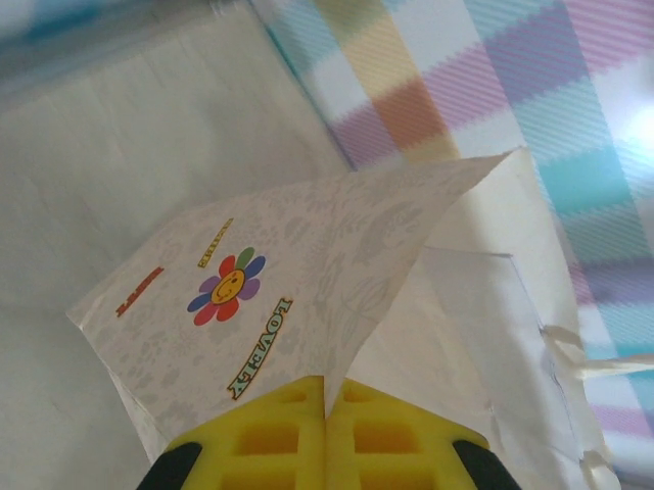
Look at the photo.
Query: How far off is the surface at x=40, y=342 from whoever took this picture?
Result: Approximately 35.7 cm.
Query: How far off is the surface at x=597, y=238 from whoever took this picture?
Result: Approximately 55.2 cm.
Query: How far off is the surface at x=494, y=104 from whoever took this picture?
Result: Approximately 50.9 cm.
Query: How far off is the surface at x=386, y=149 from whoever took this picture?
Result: Approximately 64.0 cm.
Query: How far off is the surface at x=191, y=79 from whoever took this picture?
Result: Approximately 49.4 cm.
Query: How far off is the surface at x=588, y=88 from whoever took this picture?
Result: Approximately 44.6 cm.
